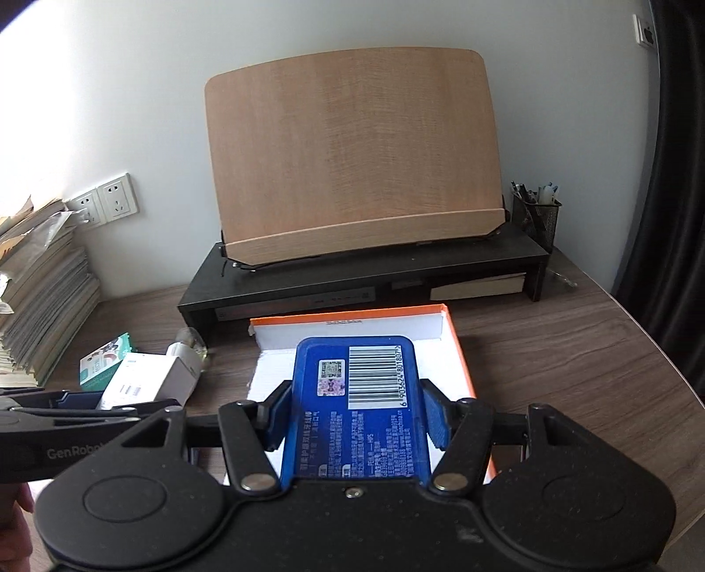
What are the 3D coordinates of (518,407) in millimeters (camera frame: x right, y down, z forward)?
(165, 100, 292)

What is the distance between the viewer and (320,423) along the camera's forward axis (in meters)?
0.116

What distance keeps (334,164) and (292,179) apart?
57mm

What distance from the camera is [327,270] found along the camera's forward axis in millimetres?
399

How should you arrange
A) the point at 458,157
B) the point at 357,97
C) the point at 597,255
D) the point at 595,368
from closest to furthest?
1. the point at 595,368
2. the point at 357,97
3. the point at 458,157
4. the point at 597,255

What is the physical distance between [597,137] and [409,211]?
49.4 centimetres

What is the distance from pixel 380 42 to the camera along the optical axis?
1.282 feet

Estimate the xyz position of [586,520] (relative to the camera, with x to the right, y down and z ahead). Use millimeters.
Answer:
(40, 37, 38)

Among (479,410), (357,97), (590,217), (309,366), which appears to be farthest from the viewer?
(590,217)

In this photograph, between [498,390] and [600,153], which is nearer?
[498,390]

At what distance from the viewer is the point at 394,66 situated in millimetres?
345

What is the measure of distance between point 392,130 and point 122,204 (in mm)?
505

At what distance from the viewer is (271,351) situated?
400 mm

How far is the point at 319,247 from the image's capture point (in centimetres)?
41.4

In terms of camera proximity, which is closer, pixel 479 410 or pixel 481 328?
pixel 479 410

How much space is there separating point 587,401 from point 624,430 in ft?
0.186

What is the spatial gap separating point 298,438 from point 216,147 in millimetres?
404

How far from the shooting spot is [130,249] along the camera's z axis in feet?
1.801

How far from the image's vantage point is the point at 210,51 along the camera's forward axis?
373mm

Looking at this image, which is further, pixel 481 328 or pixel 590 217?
pixel 590 217

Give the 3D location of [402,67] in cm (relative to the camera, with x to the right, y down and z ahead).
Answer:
(6.2, -31.8, 34.5)

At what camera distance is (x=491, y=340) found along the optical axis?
1.232 ft

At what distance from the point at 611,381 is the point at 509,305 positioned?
0.182 m
